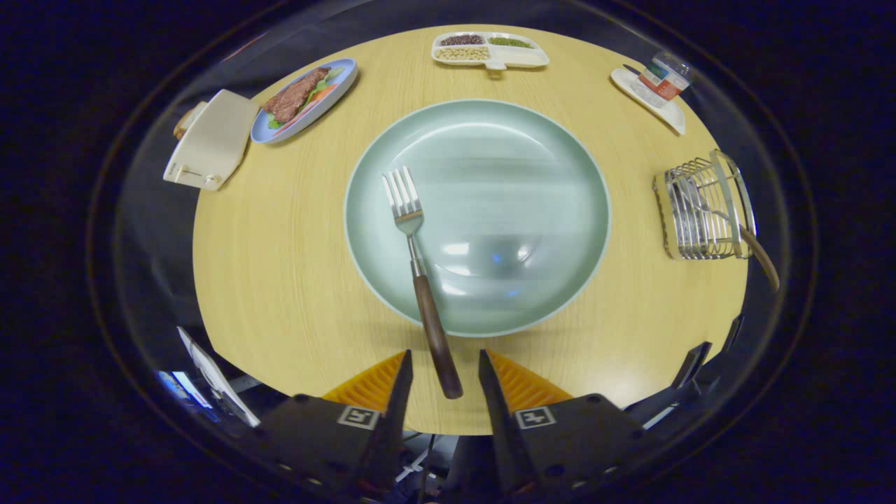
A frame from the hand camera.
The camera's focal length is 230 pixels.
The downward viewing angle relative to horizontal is 81 degrees.
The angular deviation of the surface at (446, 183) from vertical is 86 degrees.
